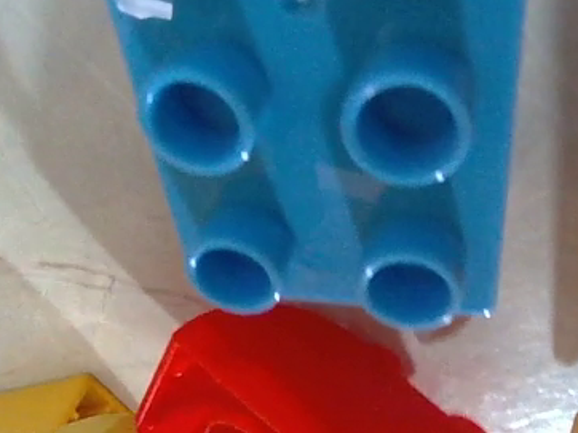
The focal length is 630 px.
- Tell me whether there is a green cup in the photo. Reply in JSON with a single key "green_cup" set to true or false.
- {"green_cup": false}
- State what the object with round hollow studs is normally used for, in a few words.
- Building toy structures
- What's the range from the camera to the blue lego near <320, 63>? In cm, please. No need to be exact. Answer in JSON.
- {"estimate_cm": 5}
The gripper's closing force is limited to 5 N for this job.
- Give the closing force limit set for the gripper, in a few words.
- 5 N
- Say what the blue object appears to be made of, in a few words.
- Plastic
